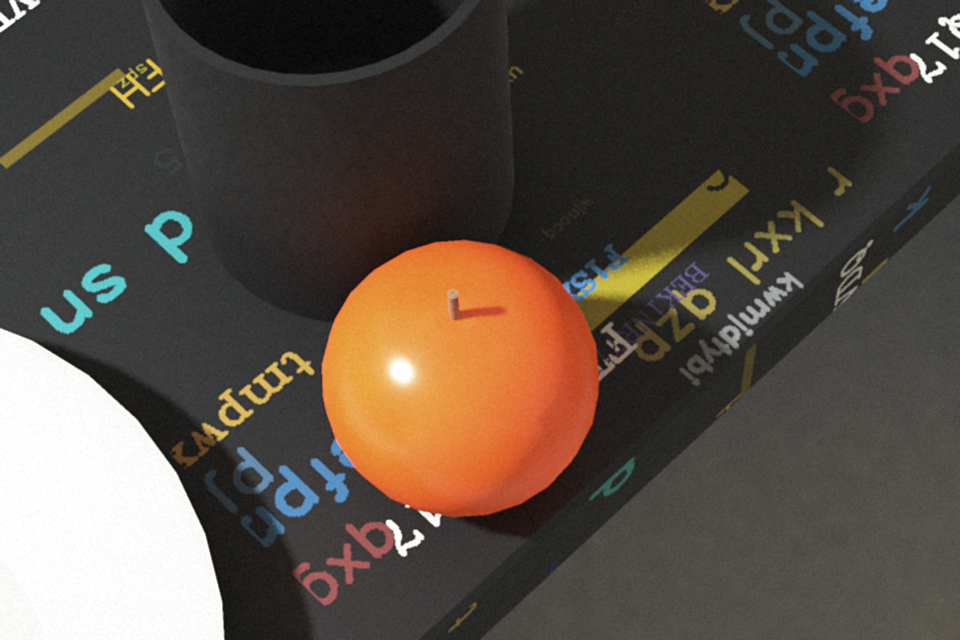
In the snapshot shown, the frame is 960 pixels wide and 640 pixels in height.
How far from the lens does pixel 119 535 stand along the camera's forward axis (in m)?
0.547

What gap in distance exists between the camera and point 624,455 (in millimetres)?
570

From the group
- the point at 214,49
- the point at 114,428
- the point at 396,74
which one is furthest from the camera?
the point at 214,49

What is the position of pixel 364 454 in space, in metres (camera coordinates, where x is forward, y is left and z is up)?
(0.530, 0.027, -0.031)

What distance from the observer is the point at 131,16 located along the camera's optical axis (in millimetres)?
641

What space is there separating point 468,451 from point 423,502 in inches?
0.88

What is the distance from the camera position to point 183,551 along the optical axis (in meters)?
0.538

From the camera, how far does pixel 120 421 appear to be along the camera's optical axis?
55.3 centimetres

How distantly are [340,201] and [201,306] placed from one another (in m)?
0.073

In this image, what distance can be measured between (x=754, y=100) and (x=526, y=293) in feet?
0.408

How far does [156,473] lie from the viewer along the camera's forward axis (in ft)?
1.793

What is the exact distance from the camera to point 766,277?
592 millimetres

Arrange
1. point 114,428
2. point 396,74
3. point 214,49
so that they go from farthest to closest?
1. point 214,49
2. point 114,428
3. point 396,74

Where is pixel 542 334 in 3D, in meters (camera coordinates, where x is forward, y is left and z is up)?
(0.523, -0.014, -0.003)

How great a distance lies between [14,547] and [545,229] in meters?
0.160

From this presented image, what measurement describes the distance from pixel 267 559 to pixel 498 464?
0.238ft

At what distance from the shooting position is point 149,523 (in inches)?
21.42

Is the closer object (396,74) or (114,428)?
(396,74)

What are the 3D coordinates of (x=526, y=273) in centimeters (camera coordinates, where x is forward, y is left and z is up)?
(53.3, -1.1, 1.1)

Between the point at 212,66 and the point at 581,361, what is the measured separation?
0.109 m

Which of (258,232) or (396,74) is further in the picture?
(258,232)

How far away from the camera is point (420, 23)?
60.6cm
